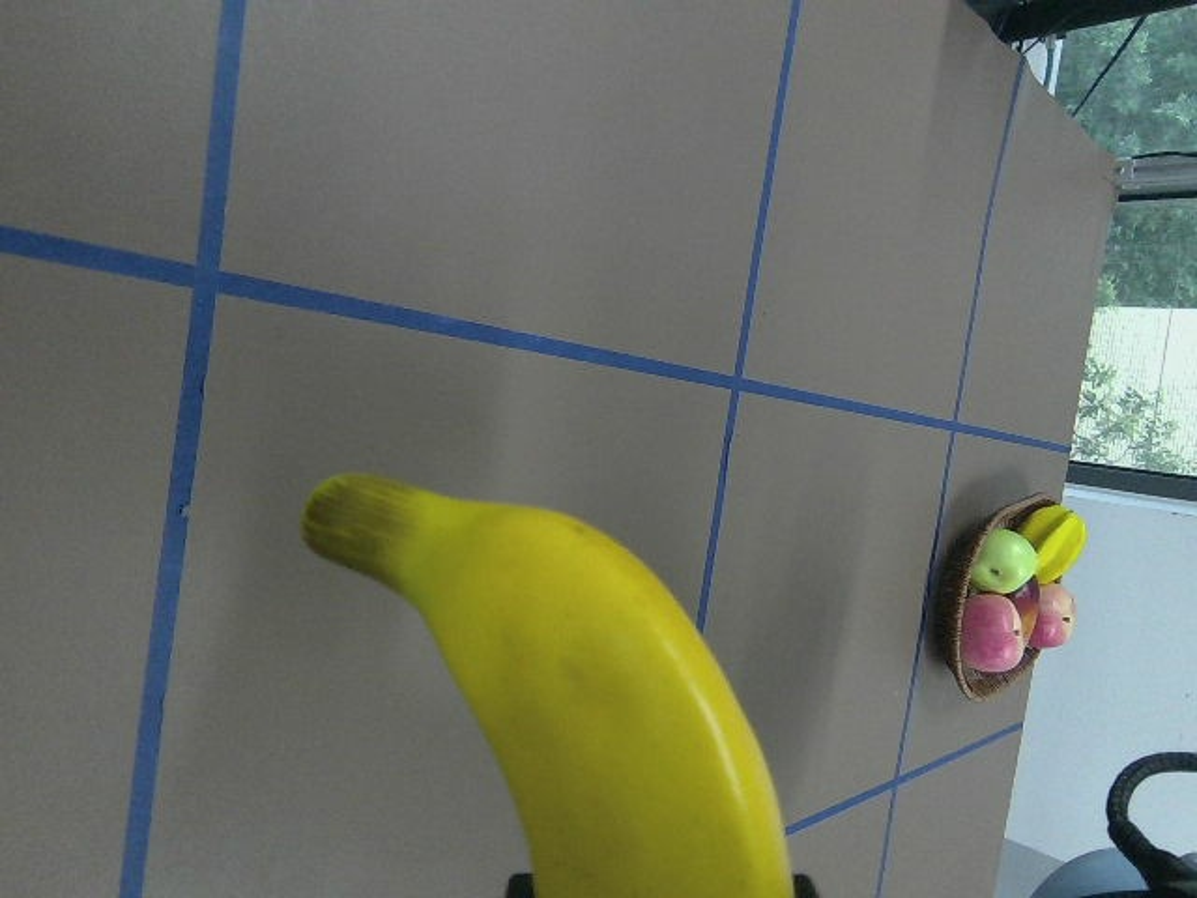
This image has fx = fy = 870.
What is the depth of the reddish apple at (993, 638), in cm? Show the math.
Physical span ~ 8.3 cm
Edge pixels: (993, 593), (993, 672)
Span in the image = 672 - 593 = 79 px
Distance from the camera = focal length * physical span / span in the image = 870 * 8.3 / 79 = 91.4 cm
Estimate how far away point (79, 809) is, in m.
0.373
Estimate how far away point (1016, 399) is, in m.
1.055
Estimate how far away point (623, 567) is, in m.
0.168
